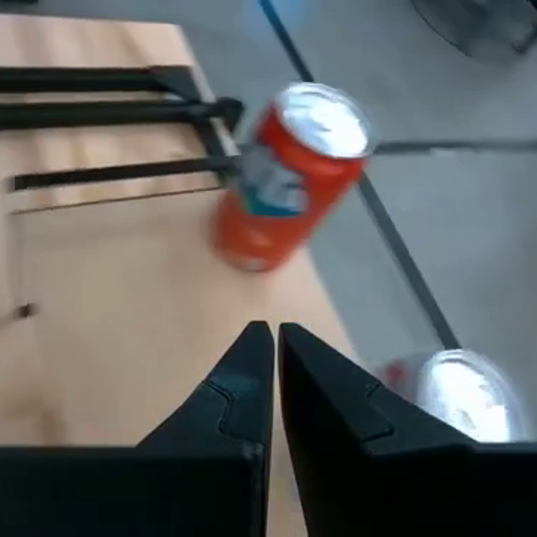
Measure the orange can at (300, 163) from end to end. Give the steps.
Actual size ≈ 12.6 cm
Endpoints: (240, 266), (342, 93)
Size in pixels = sqrt((342 - 240)^2 + (266 - 93)^2) = 201 px
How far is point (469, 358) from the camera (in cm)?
20.9
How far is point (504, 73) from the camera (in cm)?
288.0
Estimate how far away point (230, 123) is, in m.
0.608
